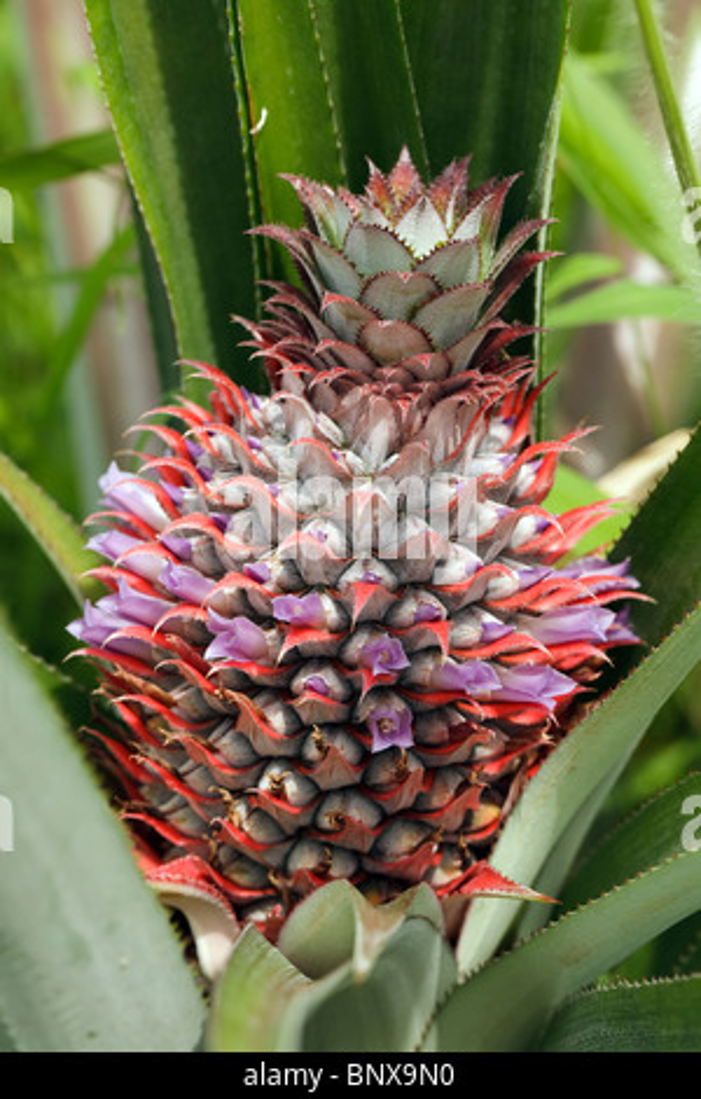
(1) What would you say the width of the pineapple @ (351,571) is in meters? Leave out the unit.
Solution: 0.104
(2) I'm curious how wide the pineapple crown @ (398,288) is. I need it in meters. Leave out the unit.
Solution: 0.060
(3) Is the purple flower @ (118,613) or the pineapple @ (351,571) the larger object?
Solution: pineapple
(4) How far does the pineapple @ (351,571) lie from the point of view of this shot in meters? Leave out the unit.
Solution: 0.302
